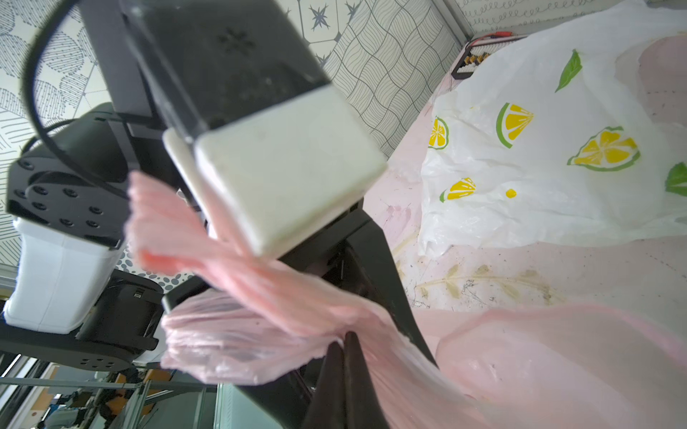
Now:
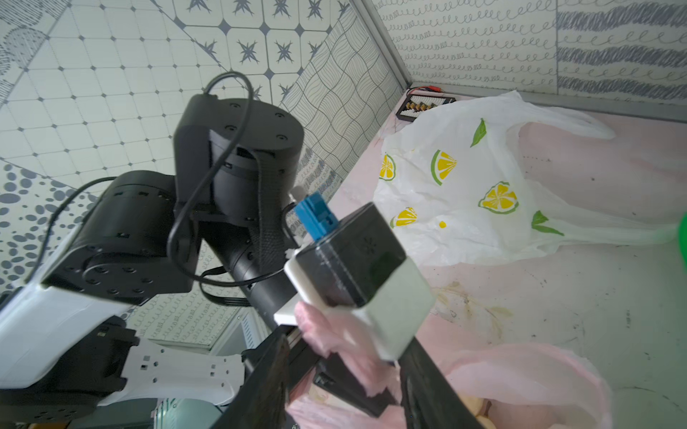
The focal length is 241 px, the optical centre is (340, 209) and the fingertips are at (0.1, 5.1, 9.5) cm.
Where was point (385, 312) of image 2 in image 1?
[252, 161]
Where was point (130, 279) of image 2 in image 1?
[79, 207]
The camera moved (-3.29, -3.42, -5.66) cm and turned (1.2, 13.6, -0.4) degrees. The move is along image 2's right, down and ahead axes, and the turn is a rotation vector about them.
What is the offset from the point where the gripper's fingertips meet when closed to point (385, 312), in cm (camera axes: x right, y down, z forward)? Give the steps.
In image 1: (252, 161)
Lens distortion: small
With the camera's turn undone = (252, 161) rotated by (-1.2, -13.6, 0.4) degrees = (180, 160)
Disparity in x = 180 − 385 = -205 px
Pixels from centre = 180 − 340 = -160 px
Depth = (focal length × move right − pixels from centre × move ahead) ÷ disparity = (241 × (-3.29) − (-160) × (-5.66)) ÷ (-205) = (-792.89 − 905.6) ÷ (-205) = -1698.49 ÷ (-205) = 8.3 cm
Right of the camera ≈ 1.6 cm
Down from the camera ≈ 3.3 cm
Offset = (right, down, depth) − fingertips = (1.6, 3.3, 8.3) − (0.1, 5.1, 9.5) = (1.5, -1.8, -1.2) cm
If I closed now, would that point be between the fingertips? no
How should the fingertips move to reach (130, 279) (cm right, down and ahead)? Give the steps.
In image 1: (79, 207)
Lens distortion: small
With the camera's turn undone = (79, 207) rotated by (-1.2, -13.6, 0.4) degrees = (-93, 209)
Disparity in x = -93 − 130 = -223 px
Pixels from centre = -93 − 340 = -433 px
Depth = (focal length × move right − pixels from centre × move ahead) ÷ disparity = (241 × (-3.29) − (-433) × (-5.66)) ÷ (-223) = (-792.89 − 2450.78) ÷ (-223) = -3243.67 ÷ (-223) = 14.5 cm
Right of the camera ≈ -12.7 cm
Down from the camera ≈ 4.0 cm
Offset = (right, down, depth) − fingertips = (-12.7, 4.0, 14.5) − (0.1, 5.1, 9.5) = (-12.8, -1.1, 5.0) cm
If I closed now, would that point be between the fingertips? no
